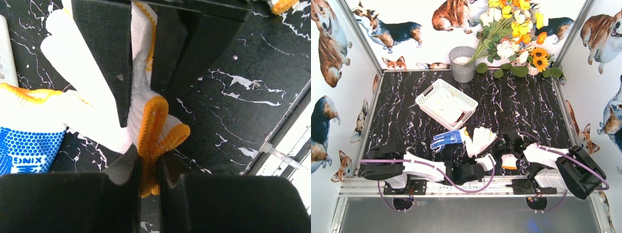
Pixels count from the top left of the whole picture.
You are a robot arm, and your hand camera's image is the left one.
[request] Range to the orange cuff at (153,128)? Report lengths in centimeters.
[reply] about 10.3 centimeters
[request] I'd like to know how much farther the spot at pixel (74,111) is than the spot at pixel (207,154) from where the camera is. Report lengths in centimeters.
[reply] about 4.0 centimeters
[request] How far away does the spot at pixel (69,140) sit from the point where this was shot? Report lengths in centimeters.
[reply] about 22.6 centimeters
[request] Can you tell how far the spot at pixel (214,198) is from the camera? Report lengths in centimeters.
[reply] about 3.1 centimeters
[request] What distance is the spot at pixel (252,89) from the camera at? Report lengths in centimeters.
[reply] about 15.0 centimeters
